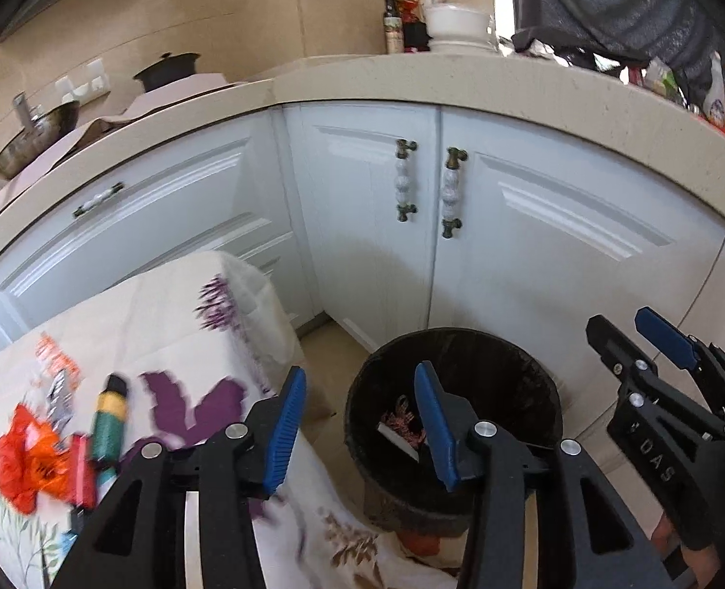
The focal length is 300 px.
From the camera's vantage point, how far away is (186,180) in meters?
0.487

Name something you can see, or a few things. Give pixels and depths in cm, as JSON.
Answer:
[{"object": "white floral cloth", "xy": [151, 323], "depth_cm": 21.7}, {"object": "black cap", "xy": [117, 383], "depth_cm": 15.0}]

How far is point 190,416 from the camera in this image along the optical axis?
15.1 centimetres

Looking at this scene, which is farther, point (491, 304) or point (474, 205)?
point (491, 304)

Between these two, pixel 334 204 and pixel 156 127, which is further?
pixel 334 204

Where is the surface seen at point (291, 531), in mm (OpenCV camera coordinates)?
(-37, 125, 117)

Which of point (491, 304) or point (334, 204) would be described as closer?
point (491, 304)

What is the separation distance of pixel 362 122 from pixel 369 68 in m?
0.104

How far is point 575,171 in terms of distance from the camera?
0.698 ft

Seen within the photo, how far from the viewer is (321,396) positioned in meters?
0.627

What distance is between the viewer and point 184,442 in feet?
0.449

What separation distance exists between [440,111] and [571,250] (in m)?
0.216

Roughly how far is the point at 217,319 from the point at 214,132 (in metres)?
0.463

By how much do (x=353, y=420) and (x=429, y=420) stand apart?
0.271 metres

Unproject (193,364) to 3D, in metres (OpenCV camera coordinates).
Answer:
(-0.119, 0.049, 0.181)

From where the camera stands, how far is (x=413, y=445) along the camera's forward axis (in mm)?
421

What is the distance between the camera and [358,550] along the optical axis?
18.5 centimetres

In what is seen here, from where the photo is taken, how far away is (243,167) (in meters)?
0.558
